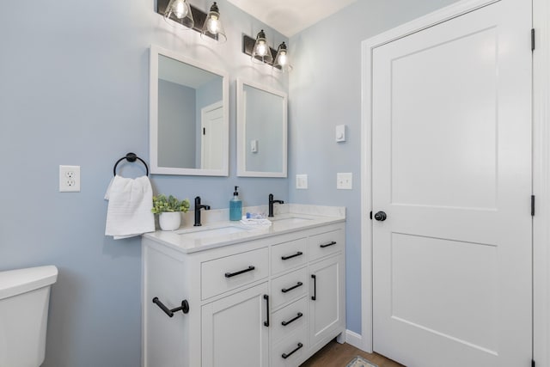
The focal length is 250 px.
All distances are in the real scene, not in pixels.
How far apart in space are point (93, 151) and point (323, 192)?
1.50 m

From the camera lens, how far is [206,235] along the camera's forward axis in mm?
1436

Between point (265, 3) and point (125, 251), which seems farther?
point (265, 3)

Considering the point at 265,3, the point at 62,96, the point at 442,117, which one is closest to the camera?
the point at 62,96

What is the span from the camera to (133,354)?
1.34 m

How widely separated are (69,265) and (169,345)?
0.60m

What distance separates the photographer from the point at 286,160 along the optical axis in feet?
7.22

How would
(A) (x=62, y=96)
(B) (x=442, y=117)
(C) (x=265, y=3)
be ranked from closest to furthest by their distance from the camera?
(A) (x=62, y=96)
(B) (x=442, y=117)
(C) (x=265, y=3)

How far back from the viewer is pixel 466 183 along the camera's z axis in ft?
4.48

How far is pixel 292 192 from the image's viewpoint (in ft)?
7.26

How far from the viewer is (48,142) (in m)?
1.11

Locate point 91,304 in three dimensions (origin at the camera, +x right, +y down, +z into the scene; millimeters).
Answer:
(-895, 591, 1221)

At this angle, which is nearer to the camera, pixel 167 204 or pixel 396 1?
pixel 167 204

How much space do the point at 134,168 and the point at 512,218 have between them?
6.40 ft

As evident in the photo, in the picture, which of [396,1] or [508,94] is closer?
[508,94]

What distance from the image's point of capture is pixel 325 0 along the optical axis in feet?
5.91

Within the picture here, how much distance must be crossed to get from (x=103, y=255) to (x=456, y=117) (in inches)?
79.3

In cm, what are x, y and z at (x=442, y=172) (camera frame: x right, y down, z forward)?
(96, -6, 144)

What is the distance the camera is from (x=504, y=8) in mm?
1249

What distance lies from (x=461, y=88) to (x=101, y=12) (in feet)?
6.33

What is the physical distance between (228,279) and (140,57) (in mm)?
1271

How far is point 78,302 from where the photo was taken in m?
1.18

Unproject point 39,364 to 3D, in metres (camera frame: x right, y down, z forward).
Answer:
(-0.92, 0.71, 0.98)
